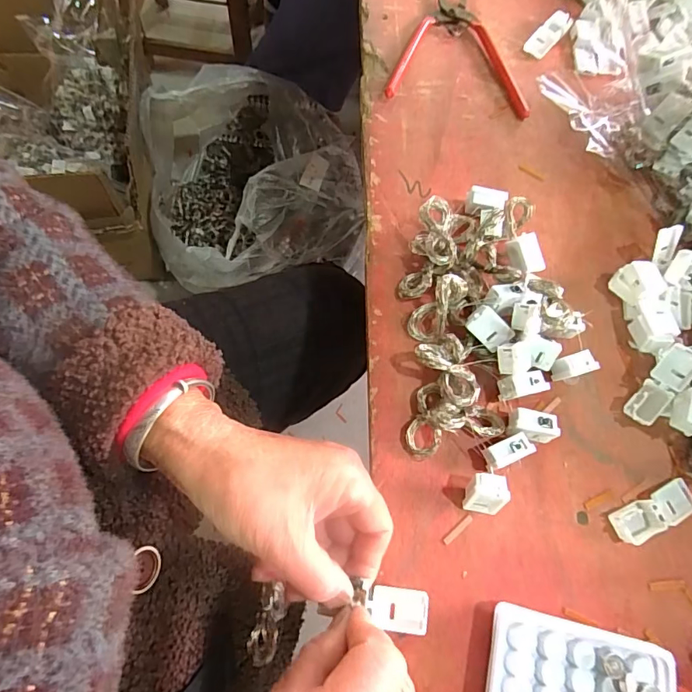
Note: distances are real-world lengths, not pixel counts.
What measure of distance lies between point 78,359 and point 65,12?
0.75 metres

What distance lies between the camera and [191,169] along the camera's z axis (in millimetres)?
857

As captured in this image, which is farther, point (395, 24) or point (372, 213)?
point (395, 24)

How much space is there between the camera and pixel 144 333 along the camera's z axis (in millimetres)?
235

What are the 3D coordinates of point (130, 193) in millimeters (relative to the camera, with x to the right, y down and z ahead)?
(-318, -225, 659)

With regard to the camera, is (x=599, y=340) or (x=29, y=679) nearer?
(x=29, y=679)

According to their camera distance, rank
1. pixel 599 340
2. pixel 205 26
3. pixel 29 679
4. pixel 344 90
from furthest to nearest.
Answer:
pixel 205 26 > pixel 344 90 > pixel 599 340 > pixel 29 679

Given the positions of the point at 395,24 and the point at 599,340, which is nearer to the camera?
the point at 599,340

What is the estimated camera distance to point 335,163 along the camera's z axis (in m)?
0.76

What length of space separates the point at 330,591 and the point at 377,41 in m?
0.43

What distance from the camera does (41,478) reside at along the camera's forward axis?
6.55 inches

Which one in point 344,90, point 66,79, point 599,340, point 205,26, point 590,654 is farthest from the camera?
point 205,26

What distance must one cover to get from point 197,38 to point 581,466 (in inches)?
51.03

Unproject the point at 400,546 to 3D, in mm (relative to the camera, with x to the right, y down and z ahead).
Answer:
(31, 115, 270)

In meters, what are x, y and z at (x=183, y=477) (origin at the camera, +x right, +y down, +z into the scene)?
(-0.077, 0.062, 0.218)

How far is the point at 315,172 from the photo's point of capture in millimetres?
724

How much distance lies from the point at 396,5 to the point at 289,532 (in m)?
0.46

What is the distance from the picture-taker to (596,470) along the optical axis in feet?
0.97

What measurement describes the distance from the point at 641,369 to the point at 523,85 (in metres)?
0.26

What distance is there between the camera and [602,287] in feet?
1.12

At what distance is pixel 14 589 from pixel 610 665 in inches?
10.93

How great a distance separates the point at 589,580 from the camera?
0.909 ft

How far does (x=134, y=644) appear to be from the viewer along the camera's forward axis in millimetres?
244
